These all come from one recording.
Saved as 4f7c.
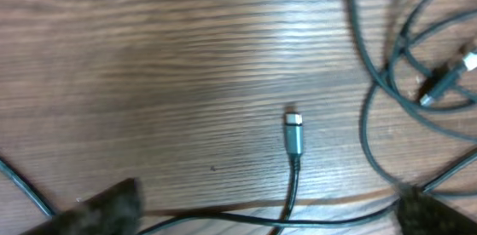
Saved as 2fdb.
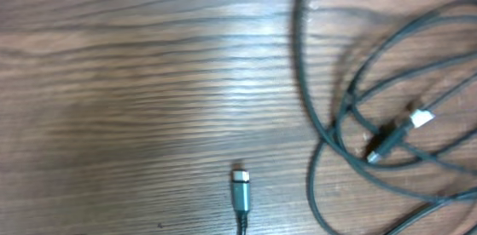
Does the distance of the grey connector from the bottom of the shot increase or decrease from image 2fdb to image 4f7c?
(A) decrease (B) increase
B

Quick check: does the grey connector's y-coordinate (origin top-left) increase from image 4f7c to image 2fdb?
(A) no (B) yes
B

